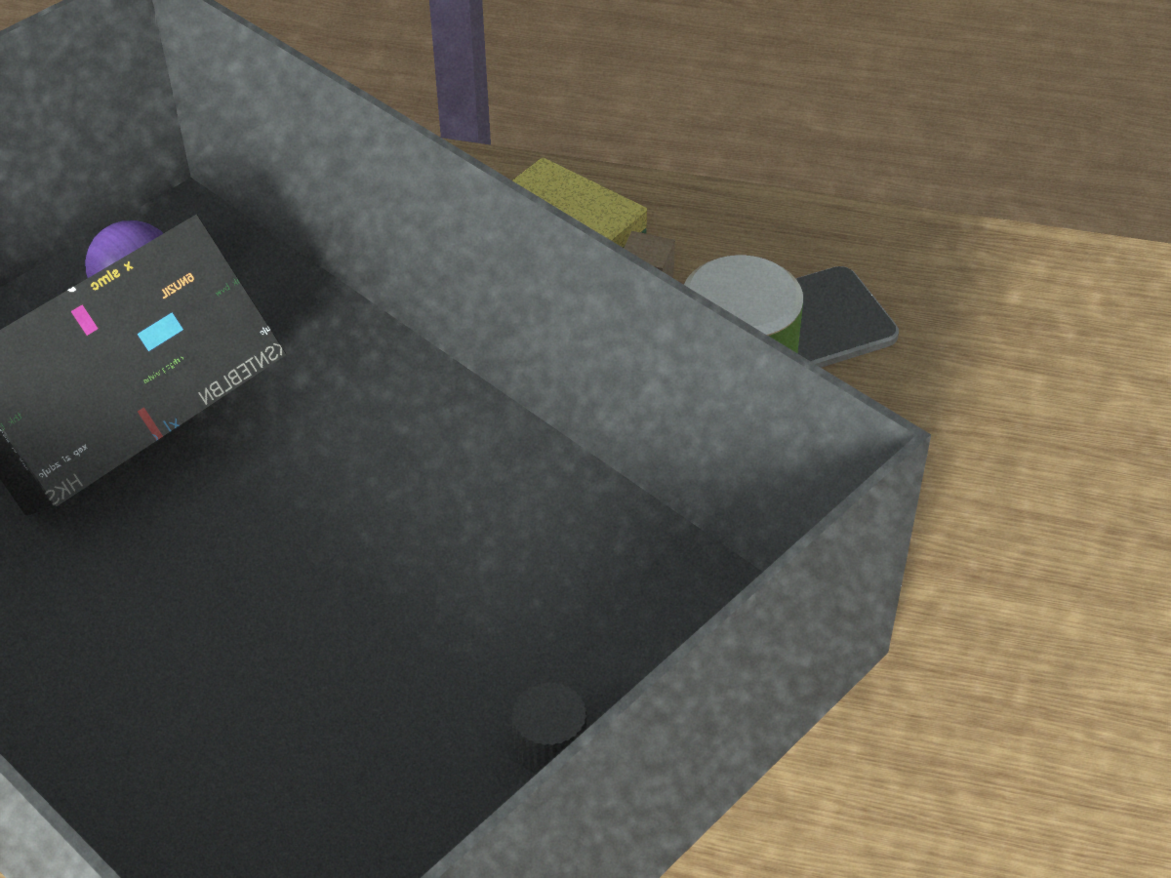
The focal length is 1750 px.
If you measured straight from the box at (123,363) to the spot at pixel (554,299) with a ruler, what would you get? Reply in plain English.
Close to 24.3 centimetres.
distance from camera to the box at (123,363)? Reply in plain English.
97.7 centimetres, roughly.
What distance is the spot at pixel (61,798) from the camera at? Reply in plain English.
The depth is 87.6 centimetres.
